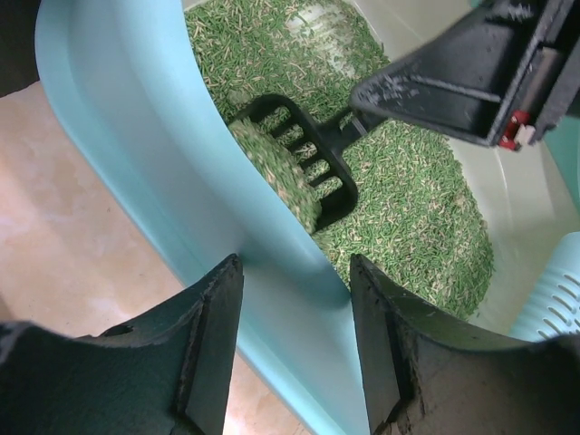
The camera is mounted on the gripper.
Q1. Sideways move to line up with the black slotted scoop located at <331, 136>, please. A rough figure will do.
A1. Right: 2 centimeters

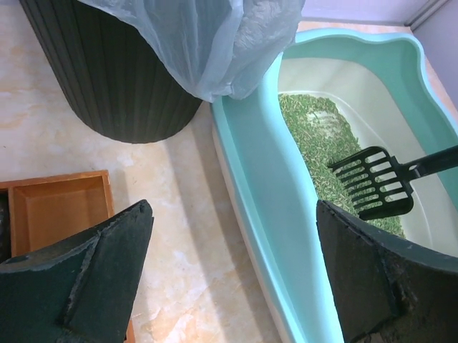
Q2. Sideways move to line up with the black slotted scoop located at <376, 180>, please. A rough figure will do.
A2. Right: 20 centimeters

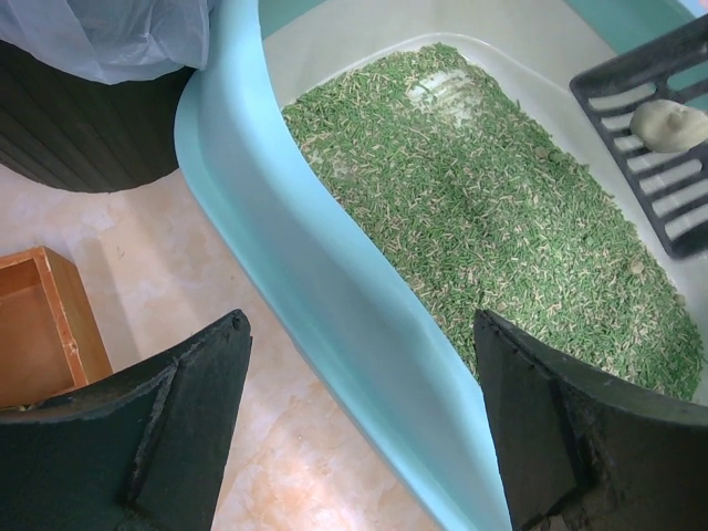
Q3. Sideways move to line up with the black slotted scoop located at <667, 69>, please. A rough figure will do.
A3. Right: 15 centimeters

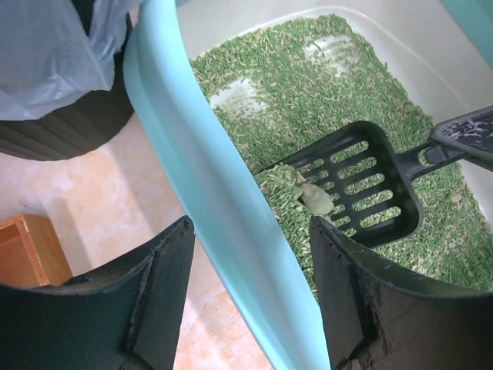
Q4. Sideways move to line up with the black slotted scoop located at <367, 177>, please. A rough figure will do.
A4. Right: 10 centimeters

